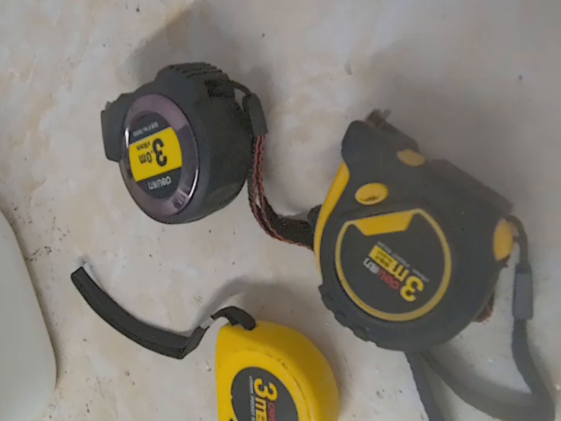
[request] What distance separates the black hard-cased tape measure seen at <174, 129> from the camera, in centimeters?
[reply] 21.8cm
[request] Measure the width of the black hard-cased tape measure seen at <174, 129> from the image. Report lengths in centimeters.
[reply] 6.3cm
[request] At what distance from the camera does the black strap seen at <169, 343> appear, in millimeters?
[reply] 290mm
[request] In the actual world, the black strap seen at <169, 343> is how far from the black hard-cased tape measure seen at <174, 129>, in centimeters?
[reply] 12.0cm
